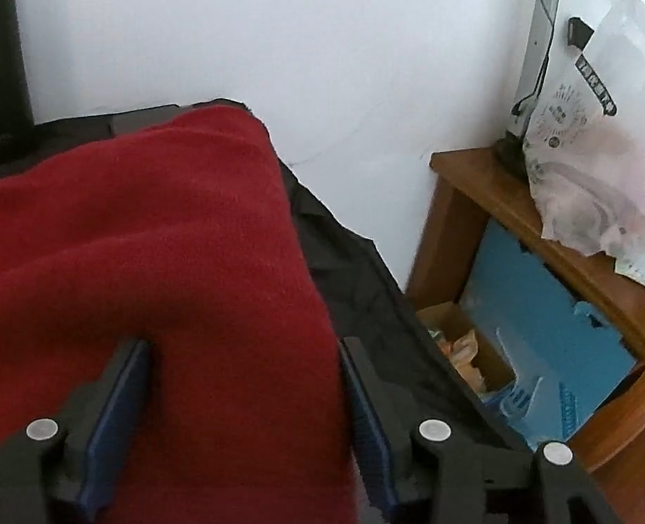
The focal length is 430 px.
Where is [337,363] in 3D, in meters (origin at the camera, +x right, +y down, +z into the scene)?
(0.005, 0.027, 0.114)

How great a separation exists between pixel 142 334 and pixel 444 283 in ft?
2.623

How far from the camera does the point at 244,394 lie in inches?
4.03

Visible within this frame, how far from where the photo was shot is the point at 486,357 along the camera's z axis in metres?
0.847

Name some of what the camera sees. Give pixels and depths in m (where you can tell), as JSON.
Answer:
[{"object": "white plastic bag", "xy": [637, 133]}, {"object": "wooden shelf", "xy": [553, 245], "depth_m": 0.519}, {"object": "blue box", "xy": [539, 323], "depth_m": 0.700}, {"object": "garment", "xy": [97, 266], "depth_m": 0.122}]

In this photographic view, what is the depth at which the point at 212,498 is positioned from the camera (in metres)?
0.091

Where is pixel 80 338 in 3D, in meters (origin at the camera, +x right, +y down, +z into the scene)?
(-0.073, 0.025, 0.116)

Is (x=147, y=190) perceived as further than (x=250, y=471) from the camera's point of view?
Yes

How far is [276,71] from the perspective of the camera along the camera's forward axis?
0.467m

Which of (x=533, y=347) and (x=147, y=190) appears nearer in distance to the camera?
(x=147, y=190)

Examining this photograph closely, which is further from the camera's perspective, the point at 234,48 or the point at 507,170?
the point at 507,170

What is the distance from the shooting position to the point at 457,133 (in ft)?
2.191

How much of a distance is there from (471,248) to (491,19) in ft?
1.377

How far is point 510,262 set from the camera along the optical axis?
2.426 feet

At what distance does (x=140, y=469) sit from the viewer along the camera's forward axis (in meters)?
0.092

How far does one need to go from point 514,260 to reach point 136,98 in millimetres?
655

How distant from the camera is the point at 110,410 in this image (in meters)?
0.081

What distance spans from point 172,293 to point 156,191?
5.7 cm
